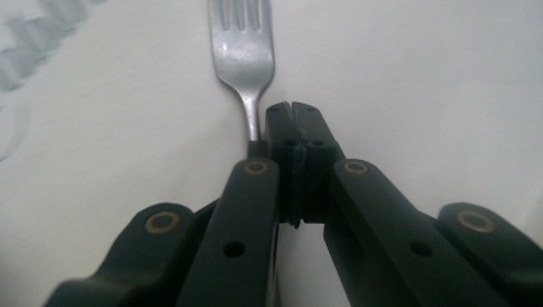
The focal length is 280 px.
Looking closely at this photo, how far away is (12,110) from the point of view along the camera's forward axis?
0.305 ft

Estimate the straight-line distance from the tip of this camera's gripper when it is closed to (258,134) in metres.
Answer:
0.010

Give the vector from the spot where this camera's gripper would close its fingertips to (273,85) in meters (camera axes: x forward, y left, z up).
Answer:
(0.002, 0.004, 0.022)

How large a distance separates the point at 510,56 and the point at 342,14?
0.292 ft

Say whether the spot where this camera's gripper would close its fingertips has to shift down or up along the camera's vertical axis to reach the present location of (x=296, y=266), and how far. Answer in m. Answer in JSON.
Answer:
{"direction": "down", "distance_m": 0.050}

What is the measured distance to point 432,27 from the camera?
0.413 ft

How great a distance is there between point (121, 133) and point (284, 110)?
0.195ft

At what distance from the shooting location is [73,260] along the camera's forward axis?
0.312 feet

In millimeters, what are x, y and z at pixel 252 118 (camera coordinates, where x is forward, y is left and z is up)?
(108, 7, 14)

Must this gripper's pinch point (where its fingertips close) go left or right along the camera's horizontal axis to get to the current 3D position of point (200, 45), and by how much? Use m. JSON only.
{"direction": "left", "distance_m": 0.032}

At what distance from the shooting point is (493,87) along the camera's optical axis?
132 millimetres

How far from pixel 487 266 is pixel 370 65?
0.291 ft

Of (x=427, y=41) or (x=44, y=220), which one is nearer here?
(x=44, y=220)

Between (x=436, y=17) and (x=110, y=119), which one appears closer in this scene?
(x=110, y=119)

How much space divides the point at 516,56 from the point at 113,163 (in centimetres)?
18.7

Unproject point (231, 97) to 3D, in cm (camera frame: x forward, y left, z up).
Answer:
(10.7, 1.6, 2.1)

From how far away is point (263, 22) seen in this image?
110 millimetres

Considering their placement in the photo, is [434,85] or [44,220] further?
[434,85]

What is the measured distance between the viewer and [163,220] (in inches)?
2.51

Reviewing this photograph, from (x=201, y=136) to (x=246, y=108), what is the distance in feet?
0.066

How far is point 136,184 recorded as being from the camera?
10.0 centimetres

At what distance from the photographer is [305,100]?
112mm

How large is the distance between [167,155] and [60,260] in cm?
5.0

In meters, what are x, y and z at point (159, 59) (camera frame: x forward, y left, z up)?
(0.102, 0.041, 0.035)

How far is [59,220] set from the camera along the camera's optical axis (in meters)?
0.095
